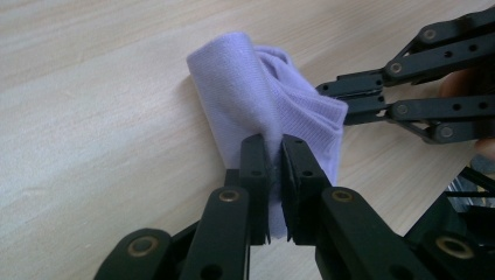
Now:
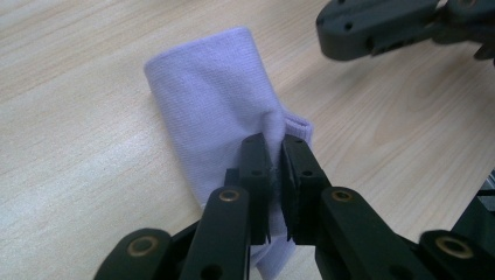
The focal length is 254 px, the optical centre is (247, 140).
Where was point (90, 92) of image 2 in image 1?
[164, 58]
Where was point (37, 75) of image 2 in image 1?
[124, 37]
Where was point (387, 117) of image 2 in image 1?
hidden
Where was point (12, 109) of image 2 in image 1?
[103, 63]
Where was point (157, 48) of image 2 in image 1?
[218, 28]
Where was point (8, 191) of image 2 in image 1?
[98, 130]
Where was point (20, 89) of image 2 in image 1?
[110, 47]
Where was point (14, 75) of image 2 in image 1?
[106, 34]
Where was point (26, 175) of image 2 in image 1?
[111, 119]
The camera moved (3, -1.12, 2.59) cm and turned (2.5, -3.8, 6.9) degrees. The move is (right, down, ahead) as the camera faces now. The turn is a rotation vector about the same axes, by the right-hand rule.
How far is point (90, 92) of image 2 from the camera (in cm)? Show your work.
Same point in image 1: (164, 58)
Lens distortion: small
Without the rotation = (164, 58) rotated by (-2.5, 3.8, -6.9) degrees = (175, 81)
Parallax in x = 175 − 90 = 85 px
Pixels from centre = 175 − 247 = -72 px
Depth = (focal length × move right − pixels from centre × move ahead) ÷ parallax = (254 × 3 − (-72) × 2.59) ÷ 85 = (762 − (-186.48)) ÷ 85 = 948.48 ÷ 85 = 11.2 cm
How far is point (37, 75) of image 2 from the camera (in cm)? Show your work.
Same point in image 1: (124, 37)
Lens distortion: small
Without the rotation = (124, 37) rotated by (-2.5, 3.8, -6.9) degrees = (136, 66)
Parallax in x = 136 − 37 = 99 px
Pixels from centre = 136 − 247 = -111 px
Depth = (focal length × move right − pixels from centre × move ahead) ÷ parallax = (254 × 3 − (-111) × 2.59) ÷ 99 = (762 − (-287.49)) ÷ 99 = 1049.49 ÷ 99 = 10.6 cm
